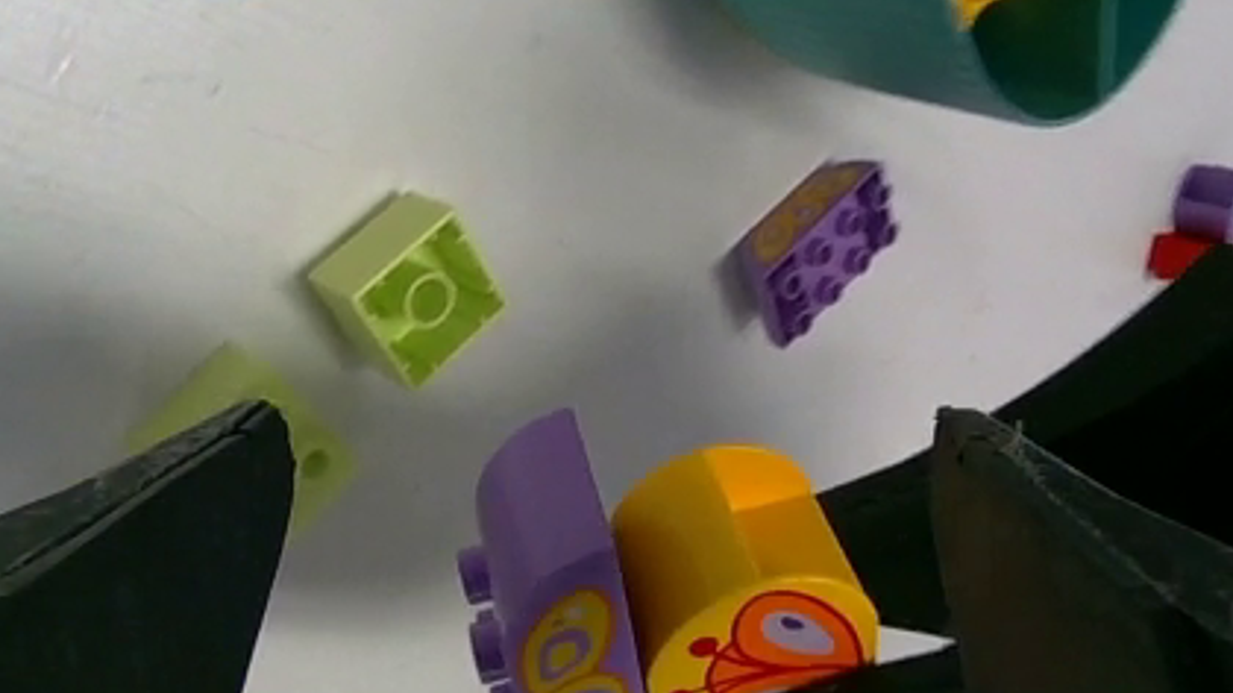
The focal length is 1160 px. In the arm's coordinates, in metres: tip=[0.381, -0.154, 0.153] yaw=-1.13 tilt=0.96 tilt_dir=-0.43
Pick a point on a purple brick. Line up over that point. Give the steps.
Purple brick: at (547, 553)
Where the gripper would land: (147, 241)
Error right in the image ≈ 0.002 m
Error up in the image ≈ -0.025 m
Image right, in the arm's axes = (cos(yaw), sin(yaw)) = (cos(-1.13), sin(-1.13)) = (0.427, -0.904)
Image up, in the arm's axes = (-sin(yaw), cos(yaw)) = (0.904, 0.427)
Move = error right × image right + error up × image up = 0.002 × (0.427, -0.904) + (-0.025) × (0.904, 0.427) = (-0.022, -0.012) m
New position = tip + move = (0.381, -0.154) + (-0.022, -0.012) = (0.359, -0.166) m
Distance to move = √((-0.022)² + (-0.012)²) = 0.025 m
Already lined up (within 0.02 m)? 0.025 ≥ 0.02, so no
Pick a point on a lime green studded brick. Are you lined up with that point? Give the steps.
Lime green studded brick: at (406, 283)
Where the gripper would land: (147, 241)
Error right in the image ≈ 0.047 m
Error up in the image ≈ -0.015 m
Image right, in the arm's axes = (cos(yaw), sin(yaw)) = (cos(-1.13), sin(-1.13)) = (0.427, -0.904)
Image up, in the arm's axes = (-sin(yaw), cos(yaw)) = (0.904, 0.427)
Move = error right × image right + error up × image up = 0.047 × (0.427, -0.904) + (-0.015) × (0.904, 0.427) = (0.007, -0.049) m
New position = tip + move = (0.381, -0.154) + (0.007, -0.049) = (0.388, -0.203) m
Distance to move = √(0.007² + (-0.049)²) = 0.049 m
Lined up (within 0.02 m)? 0.049 ≥ 0.02, so no
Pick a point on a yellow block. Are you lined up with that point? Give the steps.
Yellow block: at (750, 606)
Where the gripper would land: (147, 241)
Error right in the image ≈ 0.025 m
Error up in the image ≈ -0.036 m
Image right, in the arm's axes = (cos(yaw), sin(yaw)) = (cos(-1.13), sin(-1.13)) = (0.427, -0.904)
Image up, in the arm's axes = (-sin(yaw), cos(yaw)) = (0.904, 0.427)
Move = error right × image right + error up × image up = 0.025 × (0.427, -0.904) + (-0.036) × (0.904, 0.427) = (-0.022, -0.038) m
New position = tip + move = (0.381, -0.154) + (-0.022, -0.038) = (0.359, -0.192) m
Distance to move = √((-0.022)² + (-0.038)²) = 0.044 m
Lined up (within 0.02 m)? 0.044 ≥ 0.02, so no
